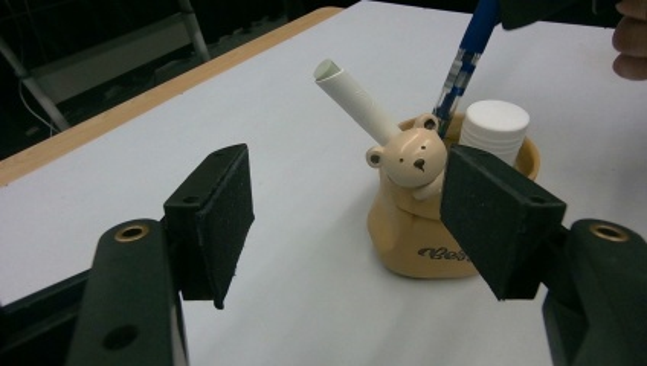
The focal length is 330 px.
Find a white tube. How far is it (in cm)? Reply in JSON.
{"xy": [336, 80], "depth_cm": 12.4}
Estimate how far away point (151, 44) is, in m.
1.628
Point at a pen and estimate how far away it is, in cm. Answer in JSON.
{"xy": [484, 22], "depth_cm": 15.8}
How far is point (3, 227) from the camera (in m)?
0.283
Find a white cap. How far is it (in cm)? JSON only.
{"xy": [495, 124], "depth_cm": 14.2}
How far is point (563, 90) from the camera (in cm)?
33.5
